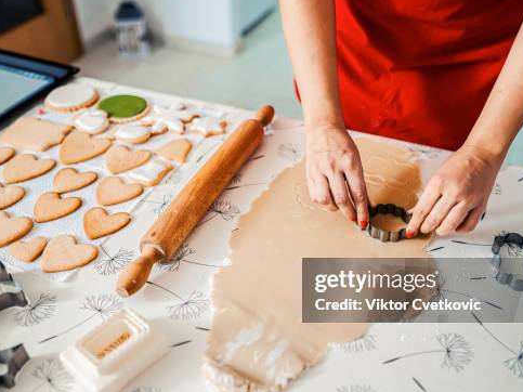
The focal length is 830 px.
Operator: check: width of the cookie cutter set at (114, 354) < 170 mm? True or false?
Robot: true
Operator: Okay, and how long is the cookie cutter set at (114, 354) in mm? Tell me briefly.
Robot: Lengthwise, the cookie cutter set at (114, 354) comes in at around 107 mm.
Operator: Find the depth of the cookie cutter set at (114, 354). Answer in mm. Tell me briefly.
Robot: The cookie cutter set at (114, 354) lies at roughly 923 mm from the camera.
